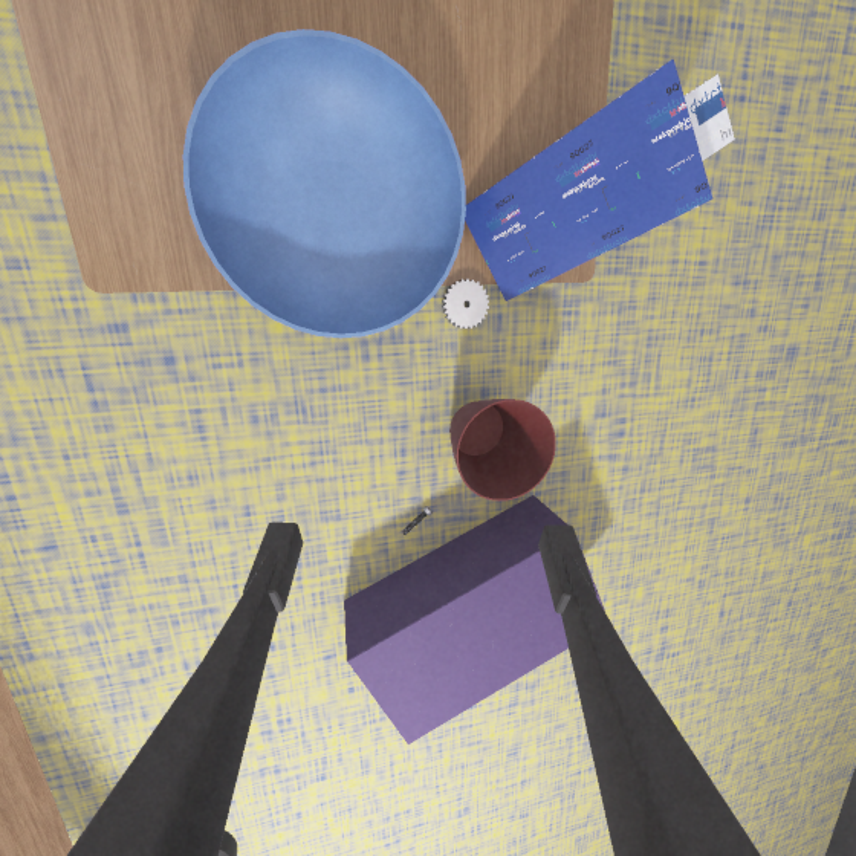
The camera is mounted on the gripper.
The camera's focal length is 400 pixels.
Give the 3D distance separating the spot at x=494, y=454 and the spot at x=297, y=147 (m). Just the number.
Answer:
0.291
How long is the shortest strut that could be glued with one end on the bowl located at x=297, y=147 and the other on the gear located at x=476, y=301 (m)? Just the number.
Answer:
0.029
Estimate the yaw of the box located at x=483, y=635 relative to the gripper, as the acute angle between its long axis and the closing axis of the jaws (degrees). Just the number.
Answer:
26
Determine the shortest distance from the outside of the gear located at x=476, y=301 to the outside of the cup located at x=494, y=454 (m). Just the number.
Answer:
0.063
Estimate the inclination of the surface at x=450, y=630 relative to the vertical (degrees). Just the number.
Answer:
90
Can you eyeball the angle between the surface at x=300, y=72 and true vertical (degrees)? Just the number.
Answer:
36
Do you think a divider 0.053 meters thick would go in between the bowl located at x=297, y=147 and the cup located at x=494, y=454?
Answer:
yep
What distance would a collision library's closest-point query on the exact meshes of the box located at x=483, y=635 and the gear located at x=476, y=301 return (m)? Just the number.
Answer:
0.184
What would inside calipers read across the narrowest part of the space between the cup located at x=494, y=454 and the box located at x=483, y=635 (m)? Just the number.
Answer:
0.054
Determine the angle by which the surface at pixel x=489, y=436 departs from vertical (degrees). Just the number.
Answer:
89
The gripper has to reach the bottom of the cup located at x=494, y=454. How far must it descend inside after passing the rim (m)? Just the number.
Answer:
0.068
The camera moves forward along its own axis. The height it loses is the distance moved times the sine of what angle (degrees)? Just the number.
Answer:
70
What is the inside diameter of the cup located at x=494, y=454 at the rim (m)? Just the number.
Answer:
0.081
